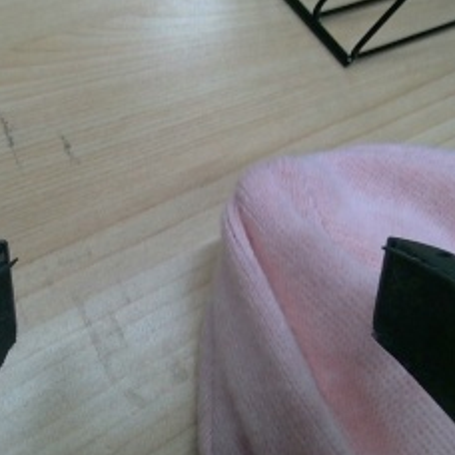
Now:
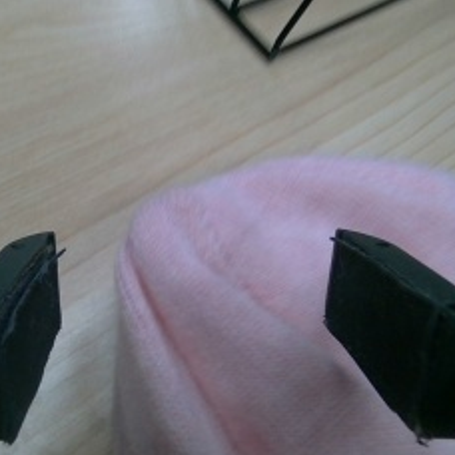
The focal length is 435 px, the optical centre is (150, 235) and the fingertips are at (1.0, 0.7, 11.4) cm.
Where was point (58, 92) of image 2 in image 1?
[150, 76]
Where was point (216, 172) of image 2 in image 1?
[310, 151]
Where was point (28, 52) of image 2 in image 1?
[123, 39]
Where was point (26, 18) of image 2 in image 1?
[122, 9]
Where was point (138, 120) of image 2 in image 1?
[223, 107]
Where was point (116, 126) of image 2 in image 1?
[202, 111]
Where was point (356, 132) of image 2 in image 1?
[427, 136]
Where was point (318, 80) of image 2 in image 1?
[392, 87]
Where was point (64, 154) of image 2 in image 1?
[154, 131]
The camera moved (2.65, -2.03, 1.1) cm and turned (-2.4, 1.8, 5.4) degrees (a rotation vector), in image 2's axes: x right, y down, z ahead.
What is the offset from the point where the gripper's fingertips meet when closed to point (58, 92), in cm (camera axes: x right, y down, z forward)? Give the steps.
Same point in image 1: (150, 76)
Lens distortion: small
Corrected for the turn = (150, 76) rotated by (2.4, -1.8, -5.4) degrees = (120, 56)
Disparity in x = 120 − 58 = 62 px
Pixels from centre = 120 − 150 = -30 px
Depth = (focal length × move right − pixels from centre × move ahead) / disparity = (435 × 2.65 − (-30) × 1.1) / 62 = (1152.75 − (-33)) / 62 = 1185.75 / 62 = 19.1 cm
Right of the camera = (x − centre x) × depth / focal length = (58 − 150) × 19.1 / 435 = -4.0 cm
Down from the camera = (y − centre y) × depth / focal length = (92 − 235) × 19.1 / 435 = -6.3 cm
Offset = (right, down, depth) − fingertips = (-4.0, -6.3, 19.1) − (1.0, 0.7, 11.4) = (-5.0, -7.0, 7.7) cm
If I closed now, would that point be between the fingertips? no
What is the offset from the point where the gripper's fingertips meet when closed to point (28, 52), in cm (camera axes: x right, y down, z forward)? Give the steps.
Same point in image 1: (123, 39)
Lens distortion: small
Corrected for the turn = (123, 39) rotated by (2.4, -1.8, -5.4) degrees = (89, 20)
Disparity in x = 89 − 28 = 61 px
Pixels from centre = 89 − 150 = -61 px
Depth = (focal length × move right − pixels from centre × move ahead) / disparity = (435 × 2.65 − (-61) × 1.1) / 61 = (1152.75 − (-67.1)) / 61 = 1219.85 / 61 = 20.0 cm
Right of the camera = (x − centre x) × depth / focal length = (28 − 150) × 20.0 / 435 = -5.6 cm
Down from the camera = (y − centre y) × depth / focal length = (52 − 235) × 20.0 / 435 = -8.4 cm
Offset = (right, down, depth) − fingertips = (-5.6, -8.4, 20.0) − (1.0, 0.7, 11.4) = (-6.6, -9.1, 8.6) cm
If I closed now, would that point be between the fingertips? no
